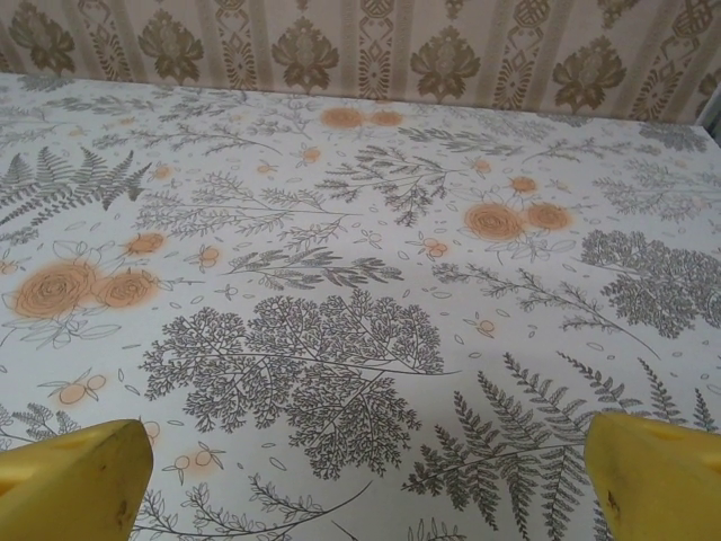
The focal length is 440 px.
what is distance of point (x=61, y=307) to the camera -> 25.0 centimeters.
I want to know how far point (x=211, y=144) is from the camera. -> 37.1 centimeters.
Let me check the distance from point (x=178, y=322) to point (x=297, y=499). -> 11.8 centimeters.
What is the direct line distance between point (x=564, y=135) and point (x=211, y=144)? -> 31.4 centimeters.
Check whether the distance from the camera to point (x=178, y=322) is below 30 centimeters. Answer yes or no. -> Yes.
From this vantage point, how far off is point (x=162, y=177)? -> 33.7 centimeters.
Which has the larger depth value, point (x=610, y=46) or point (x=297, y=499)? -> Point (x=610, y=46).
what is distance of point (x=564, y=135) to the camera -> 39.7 centimeters.
